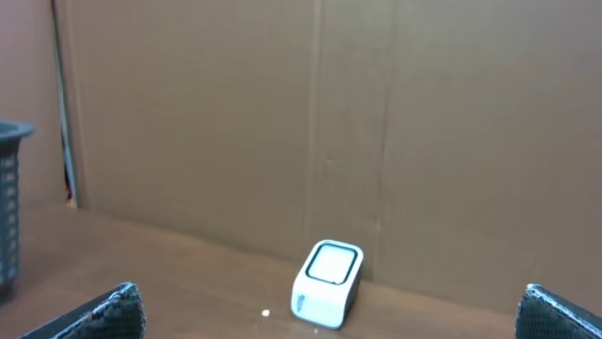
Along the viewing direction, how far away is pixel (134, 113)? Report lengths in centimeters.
92.1 cm
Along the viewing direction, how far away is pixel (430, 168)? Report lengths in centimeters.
64.6 cm
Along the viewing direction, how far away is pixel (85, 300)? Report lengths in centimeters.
66.8 cm
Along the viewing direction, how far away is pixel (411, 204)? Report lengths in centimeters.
67.6 cm
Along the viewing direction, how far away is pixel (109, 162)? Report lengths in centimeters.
100.0 cm
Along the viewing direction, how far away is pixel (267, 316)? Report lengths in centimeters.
63.3 cm
